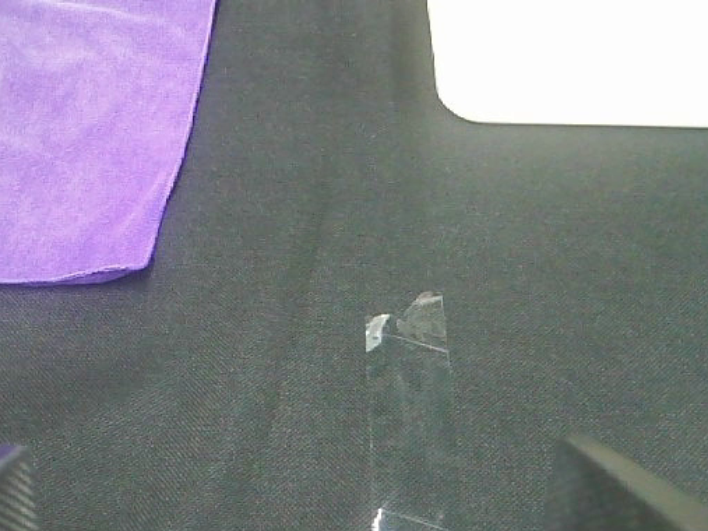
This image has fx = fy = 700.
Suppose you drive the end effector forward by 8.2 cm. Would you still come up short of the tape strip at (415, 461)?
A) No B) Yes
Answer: B
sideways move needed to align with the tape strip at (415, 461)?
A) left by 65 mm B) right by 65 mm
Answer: B
